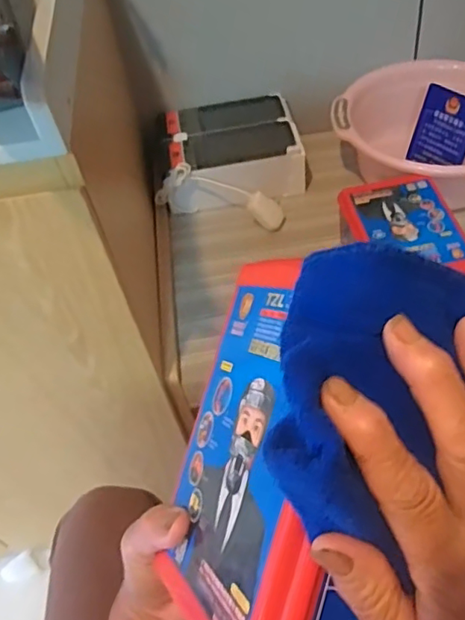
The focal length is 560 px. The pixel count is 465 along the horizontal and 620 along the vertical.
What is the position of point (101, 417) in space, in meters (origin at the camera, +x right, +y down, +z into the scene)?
(-0.163, 0.136, 0.719)

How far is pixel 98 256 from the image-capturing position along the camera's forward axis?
0.53 meters

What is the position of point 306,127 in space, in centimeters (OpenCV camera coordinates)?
(13.5, -32.6, 99.6)

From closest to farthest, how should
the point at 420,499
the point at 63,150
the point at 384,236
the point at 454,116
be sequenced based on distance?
the point at 420,499 → the point at 63,150 → the point at 384,236 → the point at 454,116

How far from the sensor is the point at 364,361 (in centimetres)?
21.1

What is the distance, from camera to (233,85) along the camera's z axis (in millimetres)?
978

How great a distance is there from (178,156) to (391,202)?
35.2 centimetres

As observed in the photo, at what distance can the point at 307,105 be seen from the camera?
3.218ft

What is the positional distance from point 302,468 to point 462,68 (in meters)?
0.85

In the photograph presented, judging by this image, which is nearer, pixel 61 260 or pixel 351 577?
pixel 351 577

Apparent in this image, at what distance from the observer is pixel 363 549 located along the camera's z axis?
202 millimetres

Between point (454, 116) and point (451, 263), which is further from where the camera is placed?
point (454, 116)

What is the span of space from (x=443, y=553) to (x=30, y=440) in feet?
2.18

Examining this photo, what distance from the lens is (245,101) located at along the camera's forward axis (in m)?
0.98

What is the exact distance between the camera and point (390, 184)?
76.6 centimetres

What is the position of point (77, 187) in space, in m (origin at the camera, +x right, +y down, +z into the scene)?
(-0.128, -0.102, 0.483)

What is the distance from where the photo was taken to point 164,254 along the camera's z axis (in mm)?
865

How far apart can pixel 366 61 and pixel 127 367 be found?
65.9cm

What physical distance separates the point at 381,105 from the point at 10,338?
0.66 metres

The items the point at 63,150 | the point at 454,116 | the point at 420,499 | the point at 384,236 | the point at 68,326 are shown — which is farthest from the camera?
the point at 454,116

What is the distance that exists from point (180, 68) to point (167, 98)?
0.05 m

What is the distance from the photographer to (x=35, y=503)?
863mm

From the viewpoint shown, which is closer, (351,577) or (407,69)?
(351,577)
